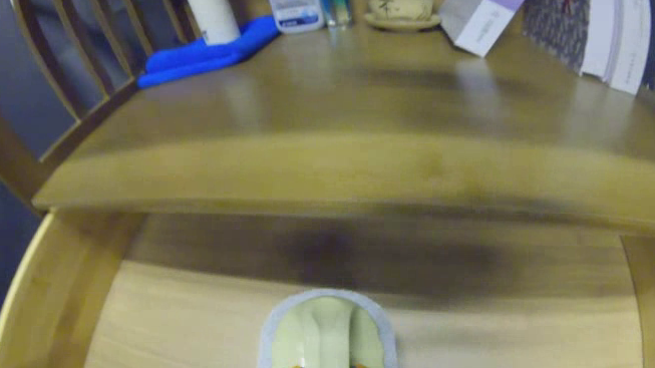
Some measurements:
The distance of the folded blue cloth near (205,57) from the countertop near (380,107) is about 23.0 centimetres.
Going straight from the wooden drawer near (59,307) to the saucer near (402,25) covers 45.5 centimetres.
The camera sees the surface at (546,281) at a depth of 19.7 centimetres.
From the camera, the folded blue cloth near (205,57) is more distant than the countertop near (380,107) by 12.3 centimetres.
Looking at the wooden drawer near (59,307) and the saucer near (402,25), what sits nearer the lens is the wooden drawer.
